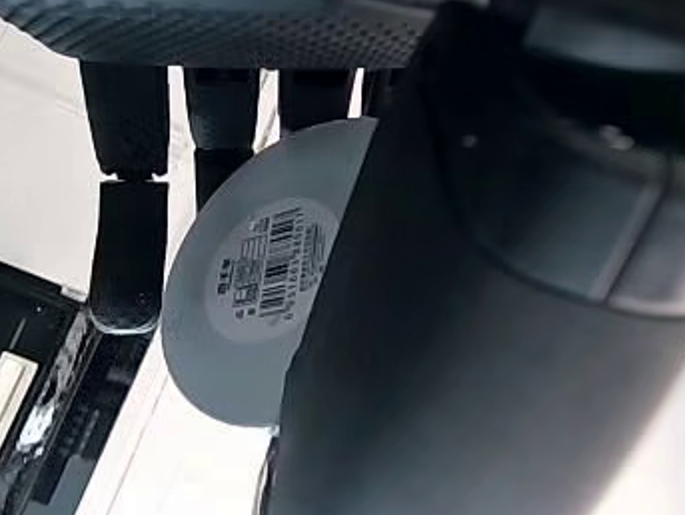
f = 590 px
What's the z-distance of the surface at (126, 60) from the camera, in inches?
Depth: 3.9 in.

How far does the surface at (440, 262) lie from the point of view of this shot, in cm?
Roughly 5.0 cm from the viewpoint.

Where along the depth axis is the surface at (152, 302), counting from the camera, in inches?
It's about 5.4 in away.

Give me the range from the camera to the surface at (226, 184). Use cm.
About 12.3 cm from the camera.

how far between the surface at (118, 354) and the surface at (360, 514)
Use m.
Close to 1.353 m.

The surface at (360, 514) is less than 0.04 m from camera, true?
No

